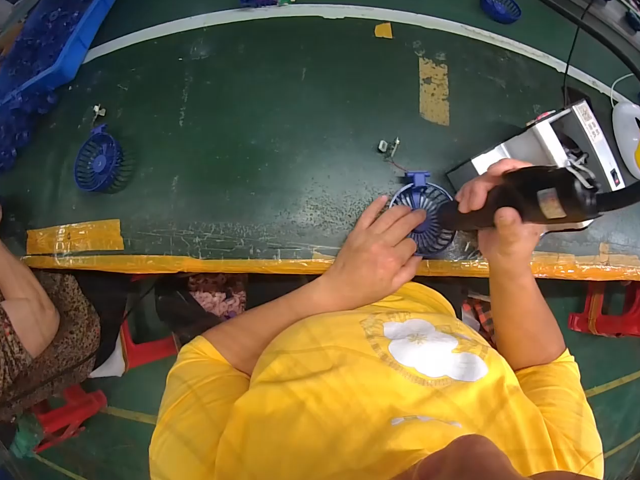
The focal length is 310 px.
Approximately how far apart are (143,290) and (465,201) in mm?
1135

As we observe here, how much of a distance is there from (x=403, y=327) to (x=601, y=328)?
1229 mm

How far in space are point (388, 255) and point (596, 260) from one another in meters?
0.405

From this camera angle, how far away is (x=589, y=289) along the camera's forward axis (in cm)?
89.1

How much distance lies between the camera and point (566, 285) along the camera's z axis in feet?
3.053

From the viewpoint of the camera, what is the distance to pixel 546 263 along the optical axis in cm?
38.1

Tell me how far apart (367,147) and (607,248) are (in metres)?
0.461

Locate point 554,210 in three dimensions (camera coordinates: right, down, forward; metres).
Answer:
(0.153, -0.025, 0.161)

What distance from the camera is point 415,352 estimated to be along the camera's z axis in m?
0.259

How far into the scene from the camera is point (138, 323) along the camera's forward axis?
3.387ft

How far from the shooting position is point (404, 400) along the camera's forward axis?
232 millimetres

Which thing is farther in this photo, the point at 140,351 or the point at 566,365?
the point at 140,351

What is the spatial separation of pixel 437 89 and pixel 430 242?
0.749 feet

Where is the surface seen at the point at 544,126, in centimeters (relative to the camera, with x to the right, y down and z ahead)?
(22.7, -12.6, 24.4)

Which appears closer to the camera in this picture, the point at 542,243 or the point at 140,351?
the point at 542,243

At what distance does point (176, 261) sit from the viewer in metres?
0.385

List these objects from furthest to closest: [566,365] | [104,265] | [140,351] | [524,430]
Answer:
[140,351] > [104,265] > [566,365] > [524,430]

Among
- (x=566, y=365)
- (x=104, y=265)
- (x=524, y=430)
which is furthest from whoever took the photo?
(x=104, y=265)

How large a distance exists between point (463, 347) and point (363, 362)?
0.099 meters

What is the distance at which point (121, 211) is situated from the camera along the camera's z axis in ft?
1.270

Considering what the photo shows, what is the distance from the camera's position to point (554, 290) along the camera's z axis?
94.6 cm

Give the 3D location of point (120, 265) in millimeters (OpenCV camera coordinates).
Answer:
(-287, 27, 377)
